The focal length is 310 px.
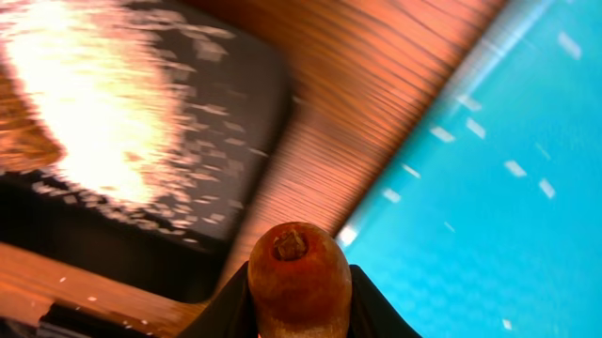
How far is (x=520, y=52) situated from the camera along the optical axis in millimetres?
151

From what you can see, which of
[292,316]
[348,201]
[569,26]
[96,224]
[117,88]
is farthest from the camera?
[96,224]

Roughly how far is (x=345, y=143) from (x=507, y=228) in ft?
0.416

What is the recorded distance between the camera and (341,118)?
0.589 ft

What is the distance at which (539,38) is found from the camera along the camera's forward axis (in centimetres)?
14.7

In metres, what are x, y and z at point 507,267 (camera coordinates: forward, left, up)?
(0.223, -0.152, -0.072)

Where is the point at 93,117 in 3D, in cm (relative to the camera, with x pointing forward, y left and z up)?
(18.4, 12.6, 3.2)

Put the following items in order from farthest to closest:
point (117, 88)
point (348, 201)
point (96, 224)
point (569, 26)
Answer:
point (96, 224) → point (348, 201) → point (117, 88) → point (569, 26)

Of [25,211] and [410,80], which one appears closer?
[410,80]

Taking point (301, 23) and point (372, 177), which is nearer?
point (301, 23)

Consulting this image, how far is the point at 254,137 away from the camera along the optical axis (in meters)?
0.189

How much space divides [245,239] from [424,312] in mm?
164

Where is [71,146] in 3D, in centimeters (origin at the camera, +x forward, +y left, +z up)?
(19.5, 14.8, 1.5)

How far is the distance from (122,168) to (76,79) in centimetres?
6.0

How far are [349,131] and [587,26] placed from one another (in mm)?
121

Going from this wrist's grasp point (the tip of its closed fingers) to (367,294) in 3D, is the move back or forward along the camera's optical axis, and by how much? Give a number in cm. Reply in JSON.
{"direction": "back", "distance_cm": 2.3}

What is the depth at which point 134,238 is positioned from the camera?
237mm

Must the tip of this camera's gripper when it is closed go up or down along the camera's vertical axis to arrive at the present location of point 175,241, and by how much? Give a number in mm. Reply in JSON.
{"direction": "down", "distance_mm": 22}

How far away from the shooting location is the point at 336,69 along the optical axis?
16.6 centimetres

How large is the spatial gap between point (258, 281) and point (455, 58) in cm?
14.9

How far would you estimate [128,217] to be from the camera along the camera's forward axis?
230 millimetres

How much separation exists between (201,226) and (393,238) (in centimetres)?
14.1

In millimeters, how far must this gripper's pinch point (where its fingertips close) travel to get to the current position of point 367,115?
112

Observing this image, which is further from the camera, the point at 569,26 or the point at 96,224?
the point at 96,224

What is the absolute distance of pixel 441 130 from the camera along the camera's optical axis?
6.90 inches

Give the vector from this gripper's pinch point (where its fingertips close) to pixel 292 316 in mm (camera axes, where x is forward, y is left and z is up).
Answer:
(-26, 1, 0)

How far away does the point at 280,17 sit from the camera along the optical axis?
155 mm
